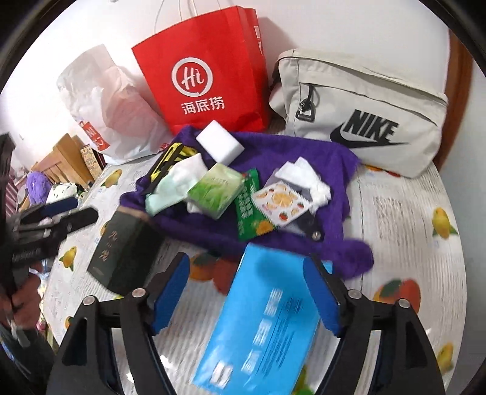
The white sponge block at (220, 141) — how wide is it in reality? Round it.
approximately 5 centimeters
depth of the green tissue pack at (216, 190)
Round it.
approximately 24 centimeters
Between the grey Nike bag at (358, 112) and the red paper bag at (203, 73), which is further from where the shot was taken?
the red paper bag
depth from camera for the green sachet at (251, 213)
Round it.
approximately 25 centimeters
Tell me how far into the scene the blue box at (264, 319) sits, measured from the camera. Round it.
approximately 14 centimeters
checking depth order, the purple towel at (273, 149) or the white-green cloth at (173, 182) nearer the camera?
the white-green cloth
